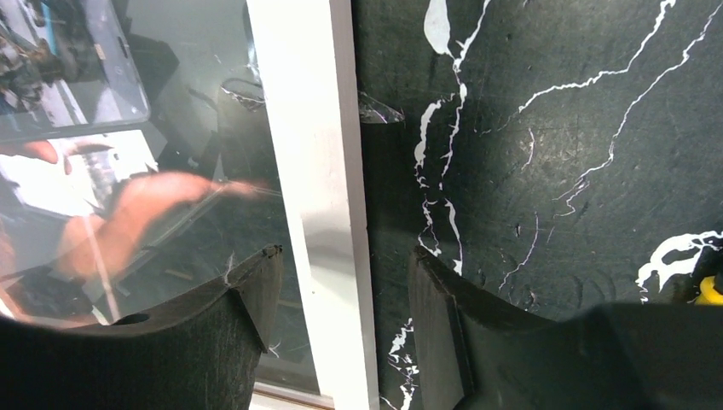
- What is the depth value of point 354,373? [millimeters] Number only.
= 205
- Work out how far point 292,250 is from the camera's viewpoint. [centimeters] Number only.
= 18.3
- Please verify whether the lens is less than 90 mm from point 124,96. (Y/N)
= N
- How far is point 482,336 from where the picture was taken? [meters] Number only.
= 0.061
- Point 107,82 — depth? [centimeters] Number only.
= 16.2
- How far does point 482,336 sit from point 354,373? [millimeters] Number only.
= 162
